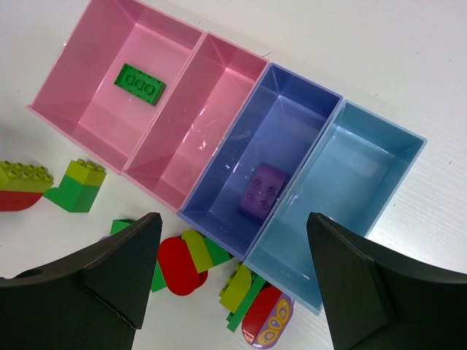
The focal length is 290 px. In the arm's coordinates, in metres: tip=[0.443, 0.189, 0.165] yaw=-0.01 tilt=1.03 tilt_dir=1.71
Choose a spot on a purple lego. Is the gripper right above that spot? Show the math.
Purple lego: pixel (268, 180)
Spot straight below the gripper: (263, 222)
Error right in the image: about 0.000 m
Error up in the image: about 0.044 m
Image right, in the arm's axes = (cos(yaw), sin(yaw)) = (cos(-0.01), sin(-0.01)) = (1.000, -0.010)
Image up, in the arm's axes = (-sin(yaw), cos(yaw)) = (0.010, 1.000)
Move = error right * image right + error up * image up = 0.000 * (1.000, -0.010) + 0.044 * (0.010, 1.000) = (0.000, 0.044) m
New position = tip + move = (0.443, 0.189) + (0.000, 0.044) = (0.443, 0.233) m
Distance to move = sqrt(0.000^2 + 0.044^2) = 0.044 m
Lined up (within 0.02 m)? 0.044 >= 0.02, so no
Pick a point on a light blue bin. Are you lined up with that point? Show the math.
Light blue bin: pixel (362, 158)
Spot straight below the gripper: (263, 222)
Error right in the image: about 0.097 m
Error up in the image: about 0.066 m
Image right, in the arm's axes = (cos(yaw), sin(yaw)) = (cos(-0.01), sin(-0.01)) = (1.000, -0.010)
Image up, in the arm's axes = (-sin(yaw), cos(yaw)) = (0.010, 1.000)
Move = error right * image right + error up * image up = 0.097 * (1.000, -0.010) + 0.066 * (0.010, 1.000) = (0.098, 0.065) m
New position = tip + move = (0.443, 0.189) + (0.098, 0.065) = (0.541, 0.254) m
Distance to move = sqrt(0.098^2 + 0.065^2) = 0.118 m
Lined up (within 0.02 m)? 0.118 >= 0.02, so no
